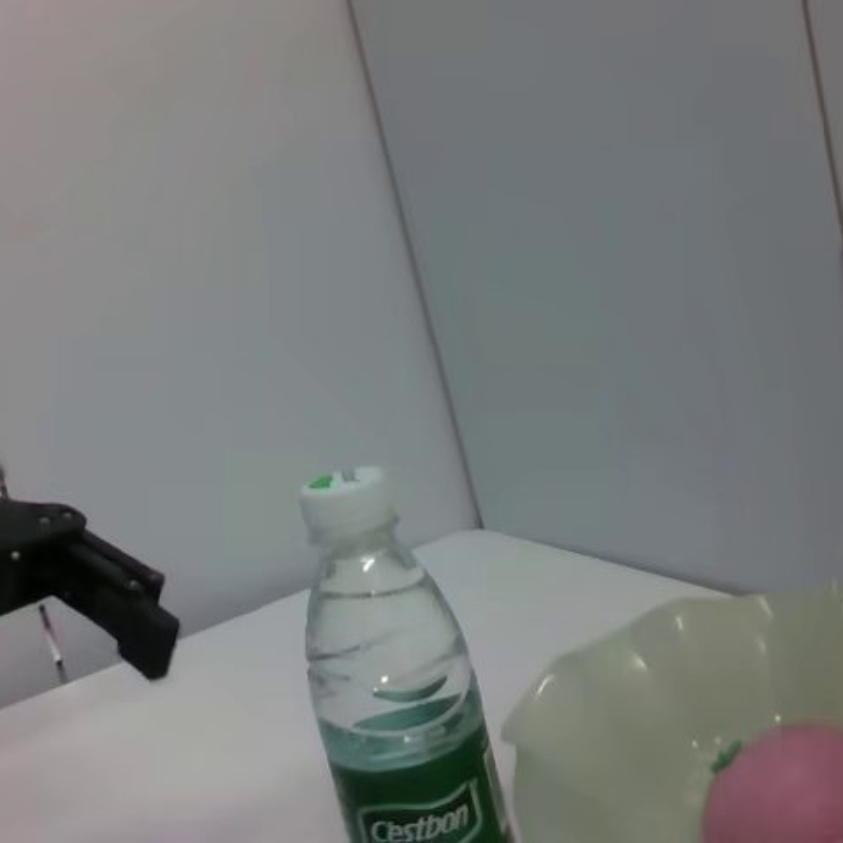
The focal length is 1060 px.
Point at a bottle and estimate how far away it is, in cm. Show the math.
Pixel: (392, 677)
Opposite edges: (310, 685), (465, 647)
Size in pixels = √((465 - 310)² + (685 - 647)²) = 160 px
Actual size ≈ 5.6 cm
Distance = focal length × actual size / size in pixels = 1060 × 5.6 / 160 = 37.1 cm
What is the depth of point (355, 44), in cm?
83.8
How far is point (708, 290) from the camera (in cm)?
58.4
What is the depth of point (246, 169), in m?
0.816
